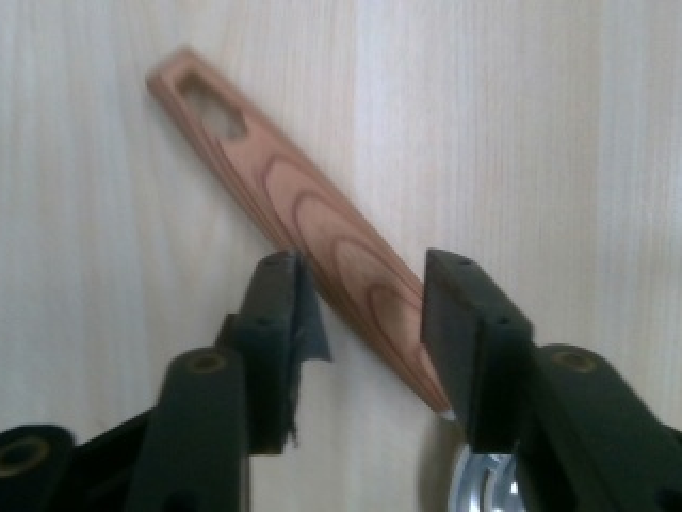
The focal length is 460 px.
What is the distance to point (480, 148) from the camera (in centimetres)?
15.0

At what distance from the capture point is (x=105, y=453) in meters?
0.061

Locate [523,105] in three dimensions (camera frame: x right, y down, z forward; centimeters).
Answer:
(5.9, -4.9, 15.2)

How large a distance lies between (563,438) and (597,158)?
0.432ft

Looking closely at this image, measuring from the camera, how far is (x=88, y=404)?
130 mm

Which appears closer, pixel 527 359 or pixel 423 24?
pixel 527 359

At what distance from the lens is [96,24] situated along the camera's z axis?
12.3cm

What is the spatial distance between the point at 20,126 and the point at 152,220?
42 millimetres

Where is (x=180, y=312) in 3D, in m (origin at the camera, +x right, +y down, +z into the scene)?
(-0.047, 0.016, 0.133)

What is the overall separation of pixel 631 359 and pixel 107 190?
0.182 metres

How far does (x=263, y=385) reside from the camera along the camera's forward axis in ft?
0.242

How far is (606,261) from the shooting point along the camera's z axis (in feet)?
0.533

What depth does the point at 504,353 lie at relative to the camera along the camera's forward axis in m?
0.069

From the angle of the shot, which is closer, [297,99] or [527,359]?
[527,359]

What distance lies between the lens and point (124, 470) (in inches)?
2.48

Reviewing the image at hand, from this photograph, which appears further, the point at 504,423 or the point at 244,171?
the point at 244,171

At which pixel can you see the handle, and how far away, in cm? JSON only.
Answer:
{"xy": [318, 229], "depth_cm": 11.2}
